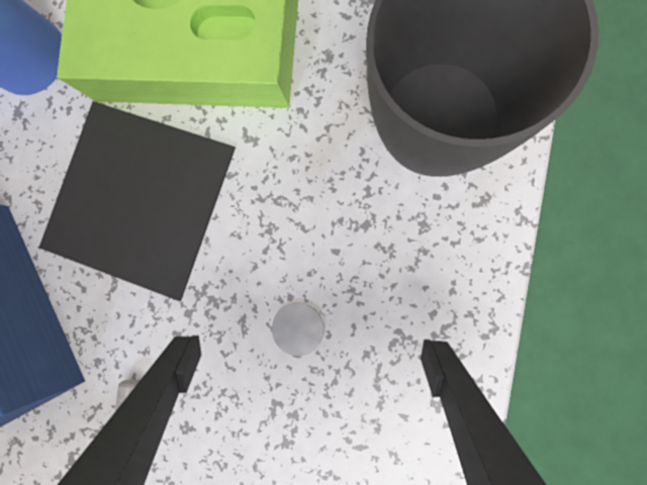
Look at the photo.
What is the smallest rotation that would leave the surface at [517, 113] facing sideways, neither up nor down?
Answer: 8°
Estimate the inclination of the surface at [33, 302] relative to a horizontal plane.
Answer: 90°
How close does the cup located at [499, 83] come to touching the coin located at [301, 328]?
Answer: 80 millimetres
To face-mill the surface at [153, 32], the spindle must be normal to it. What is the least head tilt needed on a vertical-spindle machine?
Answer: 0°
